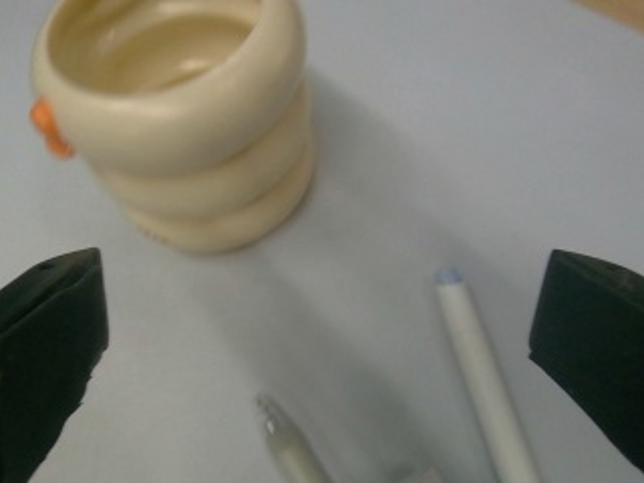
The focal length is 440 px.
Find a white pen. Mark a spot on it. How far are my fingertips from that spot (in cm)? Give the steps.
Where the fingertips would meet: pixel (307, 266), depth ~ 11.2 cm
White pen: pixel (479, 367), depth ~ 17.3 cm
Ahead = object depth - fingertip depth = 17.3 - 11.2 = 6.1 cm
Right of the fingertips ~ 7.3 cm
Down from the fingertips ~ 4.4 cm
Total distance = sqrt(ahead**2 + right**2 + down**2) = sqrt(6.1**2 + 7.3**2 + 4.4**2) = 10.5 cm
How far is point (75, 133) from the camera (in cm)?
14.3
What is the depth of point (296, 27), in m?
0.150
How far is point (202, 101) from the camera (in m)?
0.134
